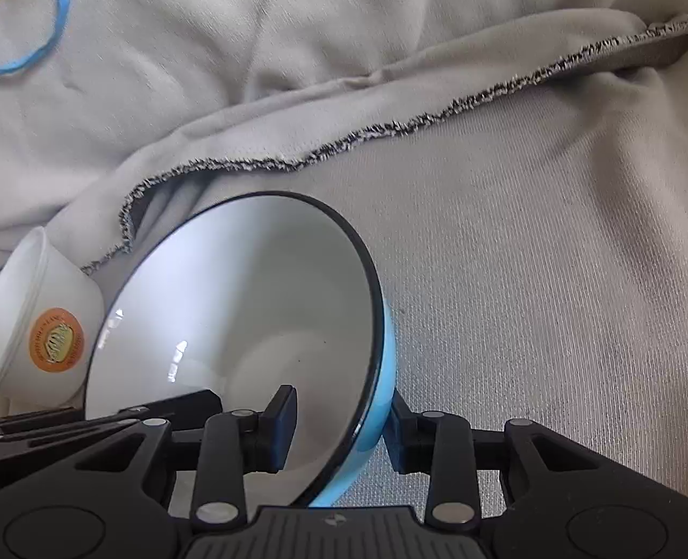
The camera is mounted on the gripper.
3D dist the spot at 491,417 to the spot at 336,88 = 279 millimetres
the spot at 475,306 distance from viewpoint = 174 millimetres
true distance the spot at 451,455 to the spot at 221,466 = 46 millimetres
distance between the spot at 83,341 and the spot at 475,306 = 259 millimetres
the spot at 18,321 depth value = 194 millimetres
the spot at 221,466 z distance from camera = 69 millimetres
